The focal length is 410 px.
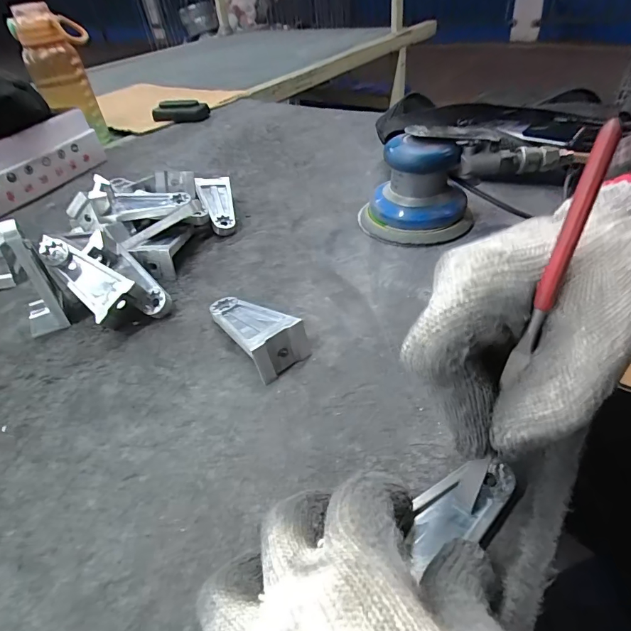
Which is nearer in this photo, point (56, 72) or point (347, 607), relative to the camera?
point (347, 607)

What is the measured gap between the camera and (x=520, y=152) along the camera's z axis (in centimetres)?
39.0

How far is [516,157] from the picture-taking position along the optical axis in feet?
1.283

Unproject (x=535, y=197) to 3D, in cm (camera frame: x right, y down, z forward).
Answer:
(25.4, -13.6, 47.9)

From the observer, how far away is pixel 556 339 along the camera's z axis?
0.165 meters

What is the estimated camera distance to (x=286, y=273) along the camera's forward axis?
40.0 centimetres

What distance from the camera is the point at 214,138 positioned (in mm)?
721

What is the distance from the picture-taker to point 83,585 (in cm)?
20.7

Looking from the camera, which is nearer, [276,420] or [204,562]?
[204,562]

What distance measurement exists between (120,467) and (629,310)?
0.277 meters

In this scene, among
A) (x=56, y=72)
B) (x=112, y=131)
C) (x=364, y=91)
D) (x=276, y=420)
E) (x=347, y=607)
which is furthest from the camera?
(x=364, y=91)

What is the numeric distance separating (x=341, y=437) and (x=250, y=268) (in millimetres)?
213

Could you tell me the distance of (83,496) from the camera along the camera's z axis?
0.243 meters

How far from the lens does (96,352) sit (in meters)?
0.339

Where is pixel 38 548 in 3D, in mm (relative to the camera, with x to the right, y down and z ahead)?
(-149, 125, 223)

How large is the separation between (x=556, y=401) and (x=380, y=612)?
0.095m

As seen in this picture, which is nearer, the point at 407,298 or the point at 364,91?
the point at 407,298

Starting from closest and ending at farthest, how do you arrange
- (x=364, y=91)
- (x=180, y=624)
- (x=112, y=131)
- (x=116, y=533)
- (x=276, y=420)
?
(x=180, y=624) < (x=116, y=533) < (x=276, y=420) < (x=112, y=131) < (x=364, y=91)

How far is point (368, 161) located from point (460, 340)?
0.487m

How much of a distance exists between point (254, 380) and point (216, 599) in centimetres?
15.3

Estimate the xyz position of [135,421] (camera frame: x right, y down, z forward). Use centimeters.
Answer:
(-12.2, 7.2, 28.2)

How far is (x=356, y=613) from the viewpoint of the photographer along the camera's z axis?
0.123 metres

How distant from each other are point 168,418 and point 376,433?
0.140 meters
